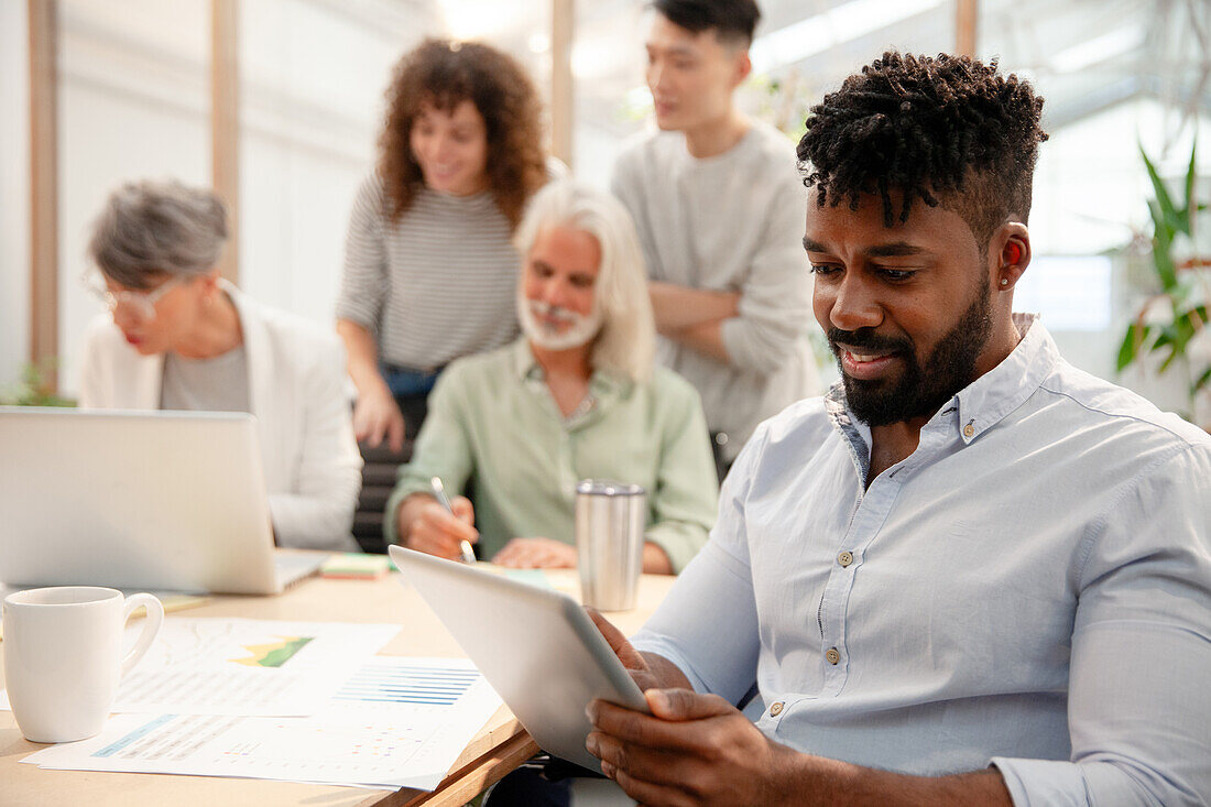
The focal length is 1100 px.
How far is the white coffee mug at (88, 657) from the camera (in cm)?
99.2
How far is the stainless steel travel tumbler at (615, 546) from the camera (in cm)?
152.0
